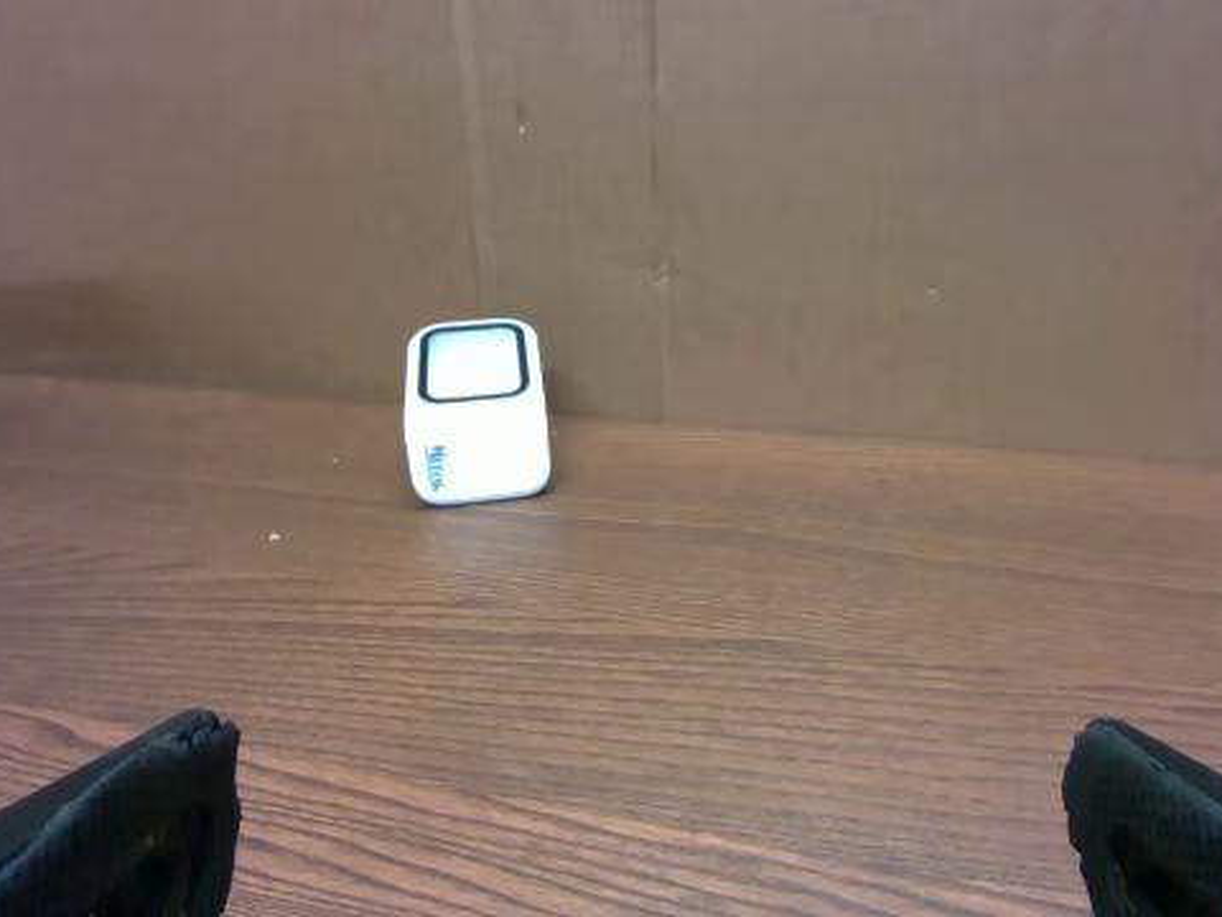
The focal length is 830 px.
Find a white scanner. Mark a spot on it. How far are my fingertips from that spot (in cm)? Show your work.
Where the fingertips would meet: at (670, 758), depth ≈ 9.5 cm
White scanner: at (482, 416), depth ≈ 52.2 cm
Forward = object depth - fingertip depth = 52.2 - 9.5 = 42.7 cm
Right of the fingertips ≈ -12.0 cm
Down from the fingertips ≈ -5.9 cm
Distance = √(forward² + right² + down²) = √(42.7² + (-12.0)² + (-5.9)²) = 44.7 cm
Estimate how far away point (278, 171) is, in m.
0.655
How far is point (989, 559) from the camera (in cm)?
46.8
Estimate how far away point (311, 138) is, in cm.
63.6
